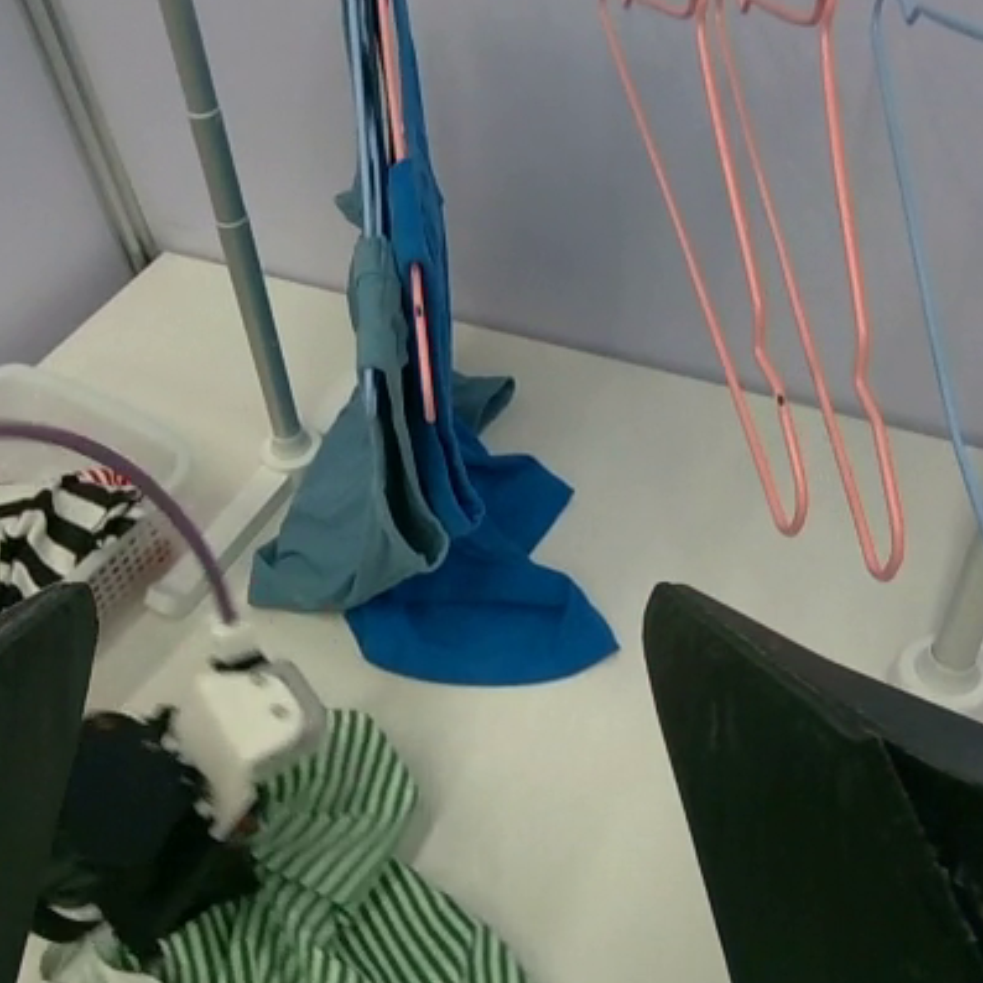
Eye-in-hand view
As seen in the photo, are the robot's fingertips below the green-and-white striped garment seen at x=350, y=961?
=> no
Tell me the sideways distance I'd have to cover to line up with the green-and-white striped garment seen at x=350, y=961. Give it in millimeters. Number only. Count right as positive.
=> -13
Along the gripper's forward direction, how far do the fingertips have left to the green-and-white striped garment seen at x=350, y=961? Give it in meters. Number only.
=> 0.054
